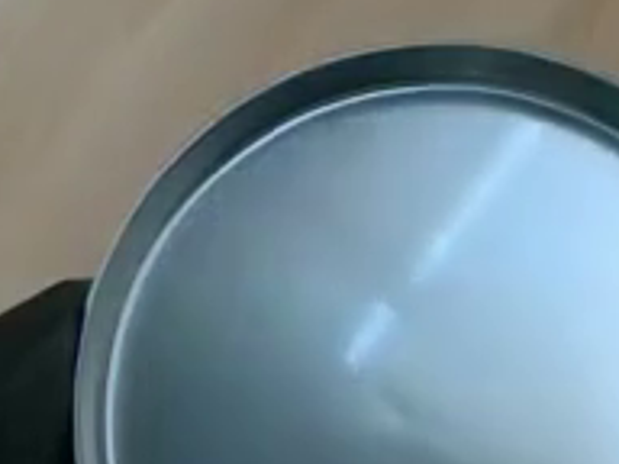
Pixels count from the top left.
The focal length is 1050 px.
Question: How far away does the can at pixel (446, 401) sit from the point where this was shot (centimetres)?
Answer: roughly 9.7 cm

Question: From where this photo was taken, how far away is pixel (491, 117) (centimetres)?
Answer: roughly 10.1 cm

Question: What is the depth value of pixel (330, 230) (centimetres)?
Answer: roughly 10.0 cm

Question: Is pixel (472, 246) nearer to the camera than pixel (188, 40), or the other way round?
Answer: pixel (472, 246)

